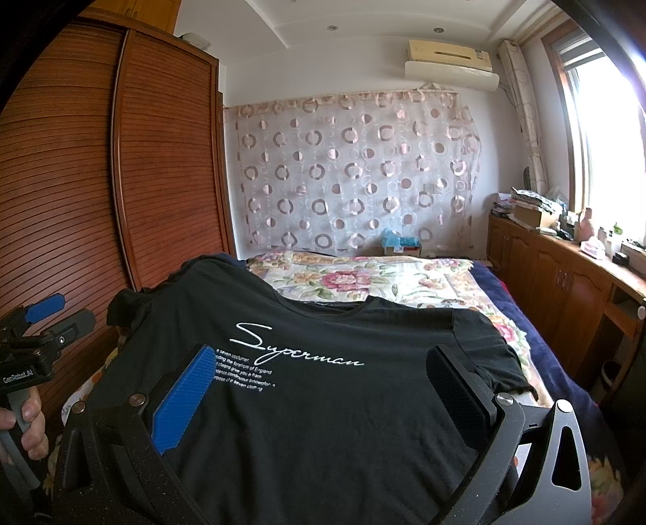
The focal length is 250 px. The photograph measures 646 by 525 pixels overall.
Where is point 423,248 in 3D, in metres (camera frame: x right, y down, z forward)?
(0.860, -0.238, 2.003)

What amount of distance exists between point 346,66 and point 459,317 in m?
2.214

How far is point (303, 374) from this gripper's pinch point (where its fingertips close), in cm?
20.7

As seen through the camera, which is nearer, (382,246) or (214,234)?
(214,234)

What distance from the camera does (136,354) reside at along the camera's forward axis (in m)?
0.280

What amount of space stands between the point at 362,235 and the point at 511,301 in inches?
54.46

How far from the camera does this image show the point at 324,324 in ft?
1.351

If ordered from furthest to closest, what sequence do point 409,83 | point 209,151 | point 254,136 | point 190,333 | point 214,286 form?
point 254,136 > point 409,83 > point 209,151 > point 214,286 > point 190,333

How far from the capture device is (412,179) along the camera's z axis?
6.092 feet

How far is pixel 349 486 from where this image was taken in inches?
6.61

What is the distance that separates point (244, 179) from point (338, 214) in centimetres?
92.8

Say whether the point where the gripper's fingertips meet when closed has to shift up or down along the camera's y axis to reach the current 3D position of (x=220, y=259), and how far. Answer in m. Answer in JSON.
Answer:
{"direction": "up", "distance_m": 0.072}

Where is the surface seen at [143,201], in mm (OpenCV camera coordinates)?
(-693, -292, 779)

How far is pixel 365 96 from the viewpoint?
1670mm

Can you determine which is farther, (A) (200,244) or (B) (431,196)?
(B) (431,196)

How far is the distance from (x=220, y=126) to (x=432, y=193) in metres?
1.648

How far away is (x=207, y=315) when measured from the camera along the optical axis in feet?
1.222

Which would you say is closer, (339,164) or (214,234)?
(214,234)

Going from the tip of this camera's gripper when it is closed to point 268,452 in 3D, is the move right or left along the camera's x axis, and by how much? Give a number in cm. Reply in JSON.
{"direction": "left", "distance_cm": 5.3}

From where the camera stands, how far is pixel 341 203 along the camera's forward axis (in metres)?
2.043

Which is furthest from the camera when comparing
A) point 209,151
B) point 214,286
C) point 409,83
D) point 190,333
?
point 409,83

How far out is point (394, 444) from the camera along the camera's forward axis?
20.9 cm

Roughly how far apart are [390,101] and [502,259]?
61.68 inches

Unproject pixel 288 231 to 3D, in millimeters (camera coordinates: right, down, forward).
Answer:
(-286, -397, 2215)

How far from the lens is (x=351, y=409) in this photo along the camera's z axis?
10.18 inches

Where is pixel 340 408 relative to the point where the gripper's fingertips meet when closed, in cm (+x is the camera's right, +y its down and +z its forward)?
(2.1, 11.4, 13.2)

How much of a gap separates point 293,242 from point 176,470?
2.139 m
